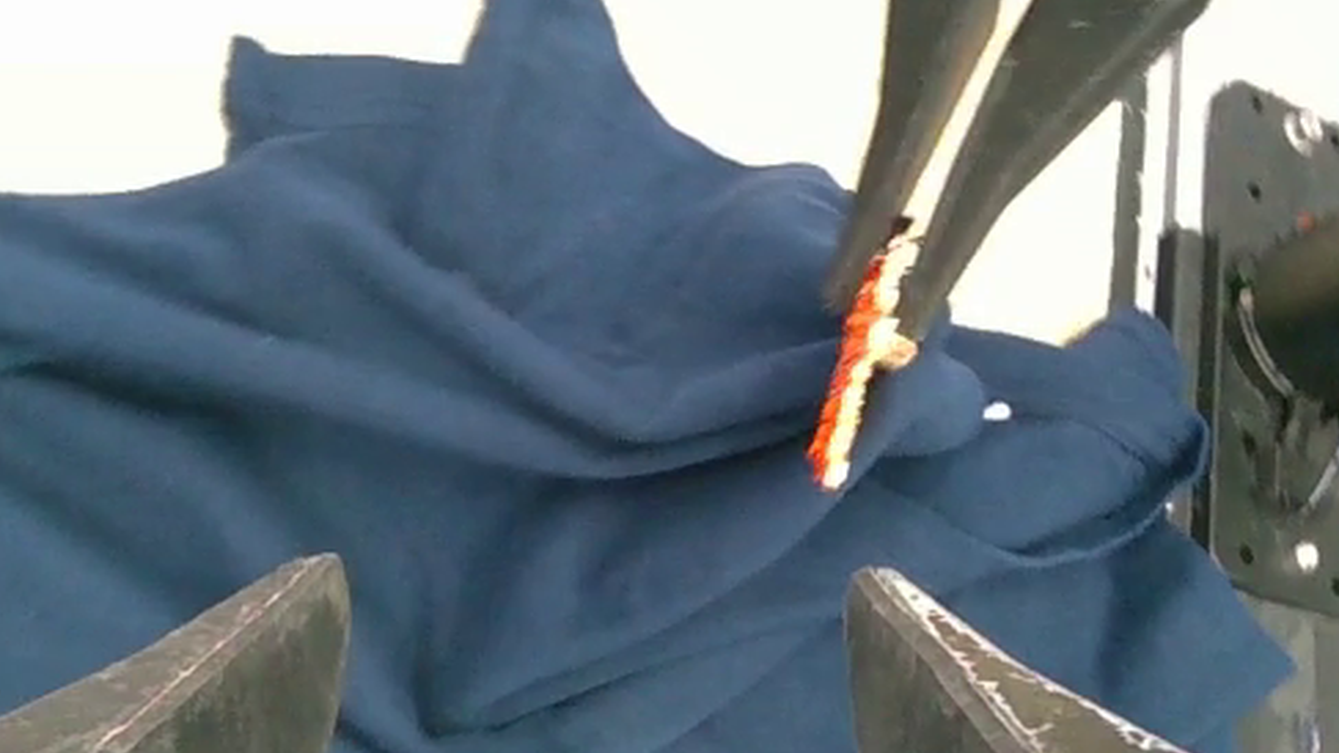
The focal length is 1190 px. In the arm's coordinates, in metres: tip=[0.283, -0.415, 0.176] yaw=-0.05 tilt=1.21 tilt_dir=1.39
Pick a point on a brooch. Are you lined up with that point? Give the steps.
Brooch: at (853, 364)
Spot straight below the gripper: (417, 694)
Offset right in the picture ≈ 0.048 m
Offset up in the picture ≈ 0.042 m
Picture right, in the arm's axes = (cos(yaw), sin(yaw)) = (cos(-0.05), sin(-0.05)) = (0.999, -0.050)
Picture up, in the arm's axes = (-sin(yaw), cos(yaw)) = (0.050, 0.999)
Move = offset right · picture right + offset up · picture up = 0.048 · (0.999, -0.050) + 0.042 · (0.050, 0.999) = (0.050, 0.040) m
Target = tip + move = (0.283, -0.415) + (0.050, 0.040) = (0.333, -0.375) m
Distance to move = √(0.050² + 0.040²) = 0.064 m
Lined up (within 0.02 m)? 0.064 ≥ 0.02, so no
